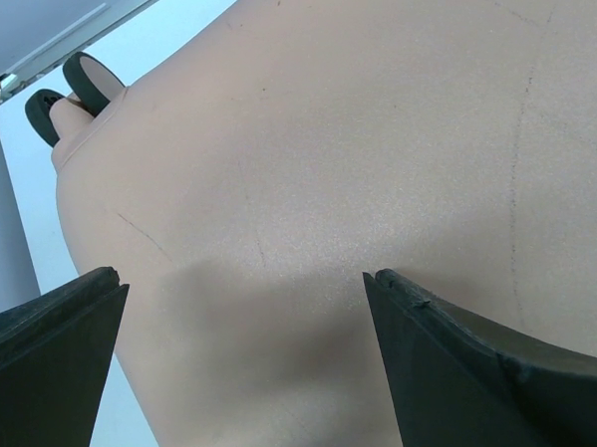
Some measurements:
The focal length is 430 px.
Question: Compute the depth of the point at column 353, row 376 in camera coordinates.
Answer: Approximately 16.1 centimetres

Question: Distance of the shell located at column 358, row 161 from the lens?
Answer: Approximately 16.6 centimetres

Question: Taking depth into account, what's the distance between the shell located at column 358, row 161 and the point at column 240, row 385?
Answer: Approximately 10.0 centimetres

Question: Which sits further from the lens, the point at column 393, row 360 or the point at column 472, row 343?
Answer: The point at column 393, row 360

Question: How far from the camera would you say the point at column 173, row 240 is?
Answer: Approximately 18.4 centimetres

Question: Give me the depth of the point at column 240, row 385.
Answer: Approximately 17.2 centimetres

Question: Camera-to-point at column 534, row 46 range?
Answer: Approximately 15.7 centimetres

Question: The point at column 320, row 334: less than 33 centimetres from camera? (yes/no)
Answer: Yes

